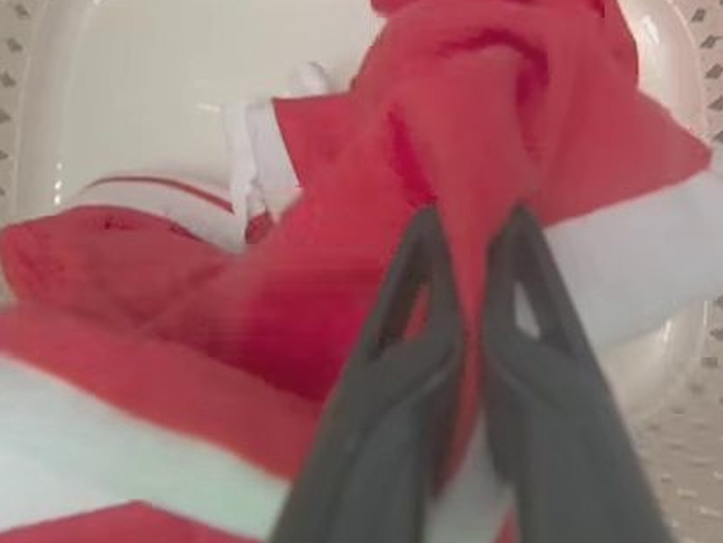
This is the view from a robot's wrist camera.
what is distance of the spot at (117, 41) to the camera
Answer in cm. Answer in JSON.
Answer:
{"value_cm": 33.1}
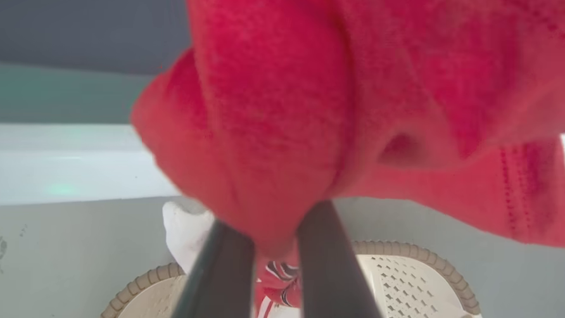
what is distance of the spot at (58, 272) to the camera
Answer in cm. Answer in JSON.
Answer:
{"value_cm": 36.5}
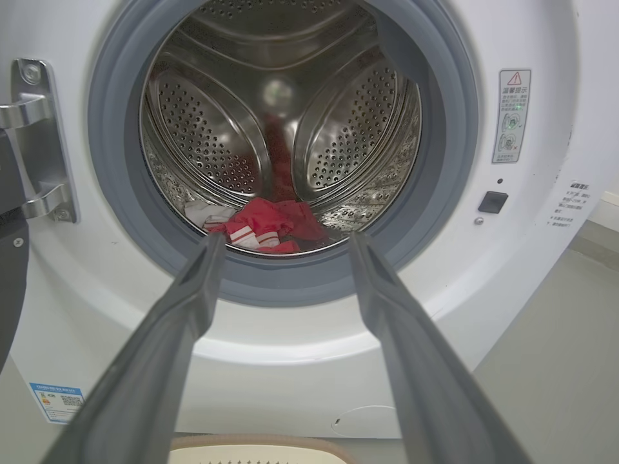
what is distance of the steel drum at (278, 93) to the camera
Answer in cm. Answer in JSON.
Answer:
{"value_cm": 60.9}
